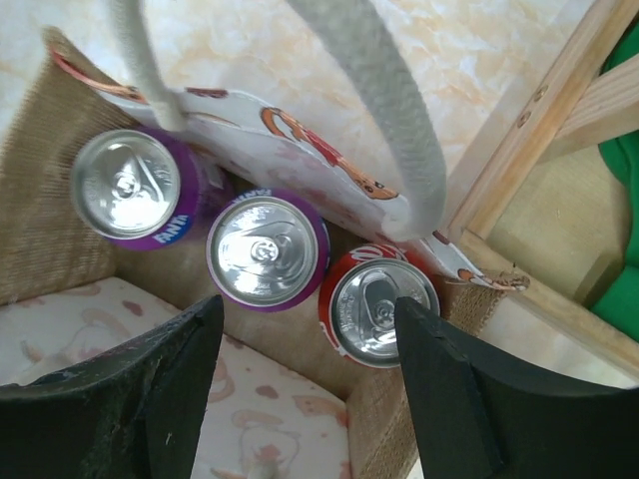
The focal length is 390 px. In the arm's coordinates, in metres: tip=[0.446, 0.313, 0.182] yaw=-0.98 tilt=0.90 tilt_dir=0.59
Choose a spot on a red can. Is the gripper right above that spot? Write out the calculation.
Red can: pixel (362, 286)
Going straight down, the gripper lands at: (310, 286)
Gap right in the image ≈ 0.025 m
Gap up in the image ≈ 0.000 m
Image right, in the arm's axes = (cos(yaw), sin(yaw)) = (cos(-0.98), sin(-0.98)) = (0.557, -0.830)
Image up, in the arm's axes = (-sin(yaw), cos(yaw)) = (0.830, 0.557)
Move = gap right * image right + gap up * image up = 0.025 * (0.557, -0.830) + 0.000 * (0.830, 0.557) = (0.014, -0.021) m
Goal = tip + move = (0.446, 0.313) + (0.014, -0.021) = (0.460, 0.292) m
Length of the move = sqrt(0.014^2 + (-0.021)^2) = 0.025 m
Lined up (within 0.02 m)? 0.025 >= 0.02, so no
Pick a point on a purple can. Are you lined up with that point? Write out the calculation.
Purple can: pixel (267, 244)
Going straight down, the gripper lands at: (310, 286)
Gap right in the image ≈ -0.022 m
Gap up in the image ≈ 0.019 m
Image right, in the arm's axes = (cos(yaw), sin(yaw)) = (cos(-0.98), sin(-0.98)) = (0.557, -0.830)
Image up, in the arm's axes = (-sin(yaw), cos(yaw)) = (0.830, 0.557)
Move = gap right * image right + gap up * image up = -0.022 * (0.557, -0.830) + 0.019 * (0.830, 0.557) = (0.004, 0.029) m
Goal = tip + move = (0.446, 0.313) + (0.004, 0.029) = (0.450, 0.342) m
Length of the move = sqrt(0.004^2 + 0.029^2) = 0.029 m
Lined up (within 0.02 m)? 0.029 >= 0.02, so no
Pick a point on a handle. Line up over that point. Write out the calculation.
Handle: pixel (349, 27)
Going straight down, the gripper lands at: (310, 286)
Gap right in the image ≈ 0.006 m
Gap up in the image ≈ 0.052 m
Image right, in the arm's axes = (cos(yaw), sin(yaw)) = (cos(-0.98), sin(-0.98)) = (0.557, -0.830)
Image up, in the arm's axes = (-sin(yaw), cos(yaw)) = (0.830, 0.557)
Move = gap right * image right + gap up * image up = 0.006 * (0.557, -0.830) + 0.052 * (0.830, 0.557) = (0.047, 0.024) m
Goal = tip + move = (0.446, 0.313) + (0.047, 0.024) = (0.493, 0.337) m
Length of the move = sqrt(0.047^2 + 0.024^2) = 0.053 m
Already lined up (within 0.02 m)? 0.053 >= 0.02, so no
